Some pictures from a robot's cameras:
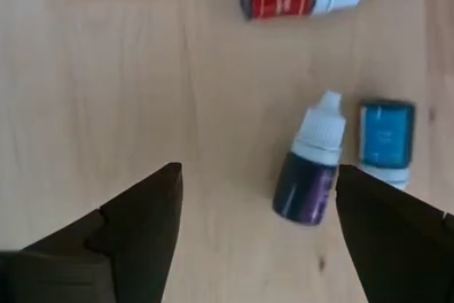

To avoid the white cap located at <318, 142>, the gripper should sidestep left.
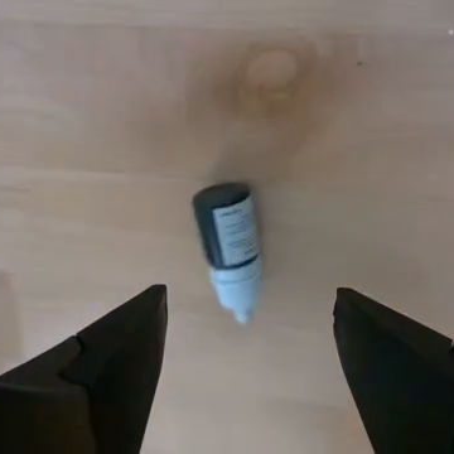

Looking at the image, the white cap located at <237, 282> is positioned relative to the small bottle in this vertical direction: down.
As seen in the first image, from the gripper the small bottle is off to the right.
